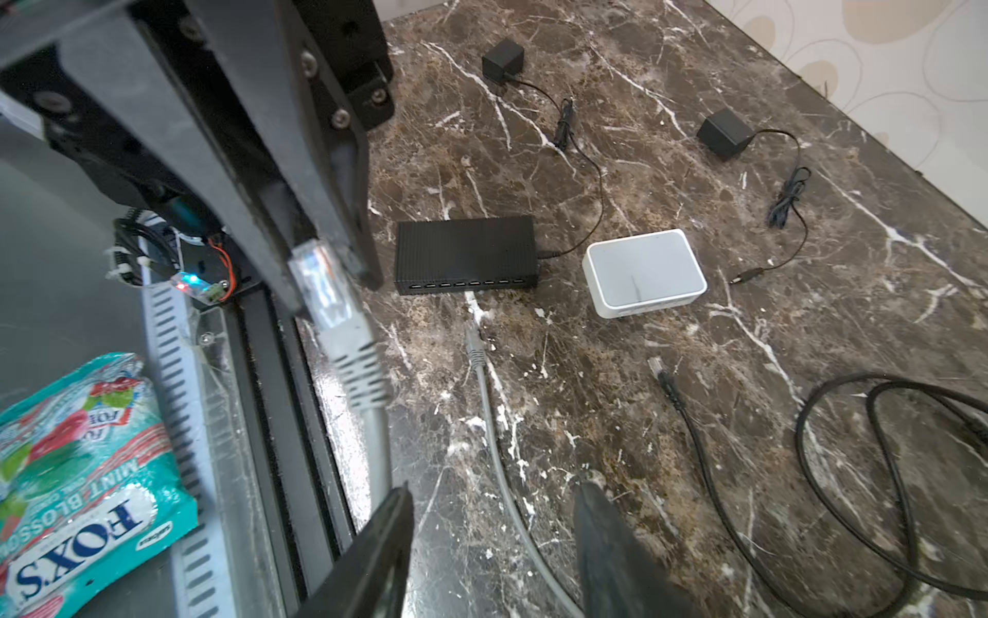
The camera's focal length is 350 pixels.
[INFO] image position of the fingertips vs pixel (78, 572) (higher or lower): higher
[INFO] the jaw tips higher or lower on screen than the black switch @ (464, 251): lower
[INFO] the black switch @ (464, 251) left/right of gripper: left
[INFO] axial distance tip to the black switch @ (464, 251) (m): 0.266
